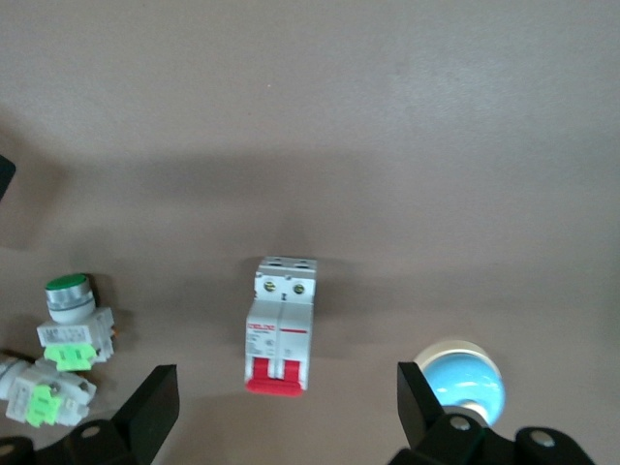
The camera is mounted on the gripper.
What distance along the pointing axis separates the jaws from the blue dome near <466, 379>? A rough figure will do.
In the gripper's forward direction, the gap from the tips to the blue dome near <466, 379> measures 3in.
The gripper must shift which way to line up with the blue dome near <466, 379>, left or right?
The blue dome near <466, 379> lies to the gripper's right.
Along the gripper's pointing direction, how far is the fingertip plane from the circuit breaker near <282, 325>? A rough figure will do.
The along-axis distance from the fingertips to the circuit breaker near <282, 325> works out to 2in.
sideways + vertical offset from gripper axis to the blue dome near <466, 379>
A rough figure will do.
The alignment correction needed for the blue dome near <466, 379> in the end effector's frame is 5in to the right and 2in down.
